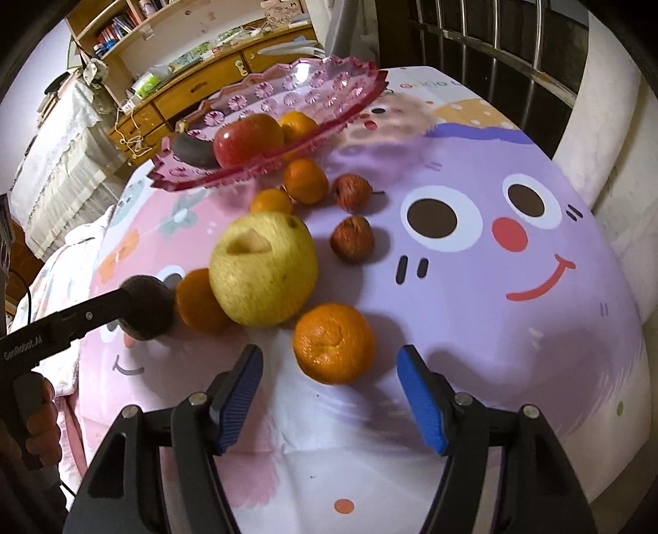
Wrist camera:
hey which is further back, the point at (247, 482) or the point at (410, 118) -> point at (410, 118)
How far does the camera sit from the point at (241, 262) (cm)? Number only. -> 12.6
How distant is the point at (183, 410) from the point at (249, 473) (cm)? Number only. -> 11.0
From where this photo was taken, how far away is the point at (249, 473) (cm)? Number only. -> 13.0
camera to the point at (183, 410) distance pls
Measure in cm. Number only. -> 6.5
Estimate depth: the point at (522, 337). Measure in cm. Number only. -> 12.9
